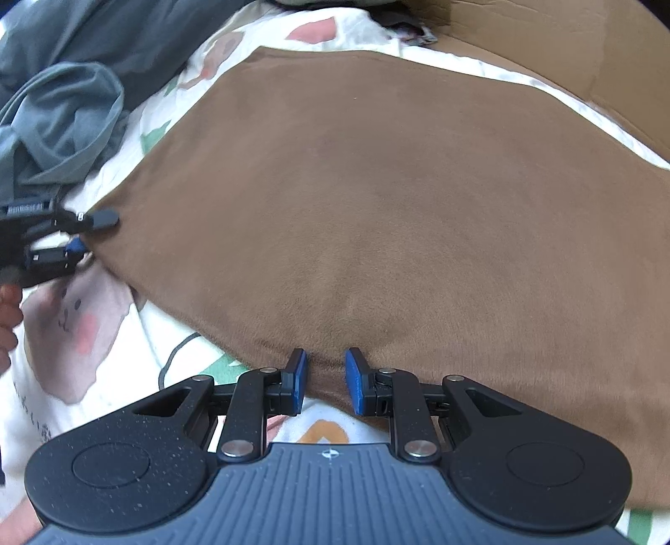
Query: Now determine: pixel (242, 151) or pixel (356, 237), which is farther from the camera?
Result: Pixel (242, 151)
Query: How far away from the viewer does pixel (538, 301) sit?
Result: 15.1 cm
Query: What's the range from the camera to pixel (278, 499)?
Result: 4.3 cm
